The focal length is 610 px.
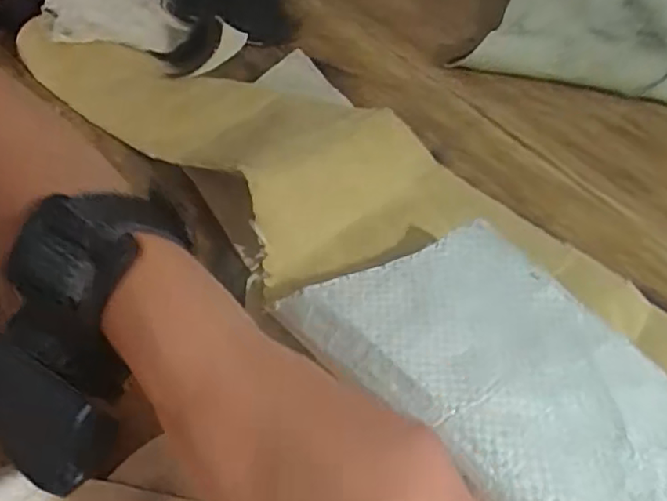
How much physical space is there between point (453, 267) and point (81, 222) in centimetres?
16.8

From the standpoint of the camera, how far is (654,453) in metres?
0.237

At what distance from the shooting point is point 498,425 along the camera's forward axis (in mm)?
230

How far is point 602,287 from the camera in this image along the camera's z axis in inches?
12.14

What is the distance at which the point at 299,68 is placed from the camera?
0.397 metres

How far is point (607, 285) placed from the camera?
309 millimetres

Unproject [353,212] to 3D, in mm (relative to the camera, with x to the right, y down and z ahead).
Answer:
(10, -20, 321)

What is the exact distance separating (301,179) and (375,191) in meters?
0.043

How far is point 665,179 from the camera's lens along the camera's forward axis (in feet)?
1.302

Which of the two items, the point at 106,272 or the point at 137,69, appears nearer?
the point at 106,272

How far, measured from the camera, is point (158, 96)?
374 millimetres

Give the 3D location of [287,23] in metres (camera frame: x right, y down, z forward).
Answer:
(-0.034, -0.165, 0.444)

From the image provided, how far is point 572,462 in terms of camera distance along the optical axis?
0.741 ft

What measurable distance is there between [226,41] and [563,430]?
303mm

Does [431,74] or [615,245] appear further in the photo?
[431,74]

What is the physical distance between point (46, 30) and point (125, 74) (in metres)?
0.059

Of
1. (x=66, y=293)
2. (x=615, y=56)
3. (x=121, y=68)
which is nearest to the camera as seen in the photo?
(x=66, y=293)

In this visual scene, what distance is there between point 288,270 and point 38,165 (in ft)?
0.403

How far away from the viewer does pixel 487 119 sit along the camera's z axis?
41.9 cm

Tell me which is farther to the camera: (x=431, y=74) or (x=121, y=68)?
(x=431, y=74)

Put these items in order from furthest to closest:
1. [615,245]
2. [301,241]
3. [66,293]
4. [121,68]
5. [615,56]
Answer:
[615,56], [121,68], [615,245], [301,241], [66,293]

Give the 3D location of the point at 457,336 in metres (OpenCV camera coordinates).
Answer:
(0.051, 0.036, 0.257)

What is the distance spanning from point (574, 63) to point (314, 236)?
25.8cm
